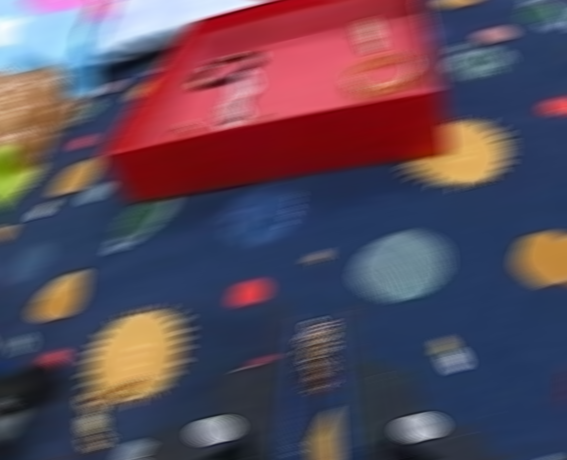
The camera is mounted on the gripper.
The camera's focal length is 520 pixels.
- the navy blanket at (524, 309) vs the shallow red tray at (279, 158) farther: shallow red tray
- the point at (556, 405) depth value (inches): 7.7
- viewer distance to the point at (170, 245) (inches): 13.8
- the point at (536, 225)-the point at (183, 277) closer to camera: point at (536, 225)
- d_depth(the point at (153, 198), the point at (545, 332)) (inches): 6.7
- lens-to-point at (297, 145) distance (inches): 13.2
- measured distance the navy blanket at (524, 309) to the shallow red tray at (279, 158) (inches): 7.3
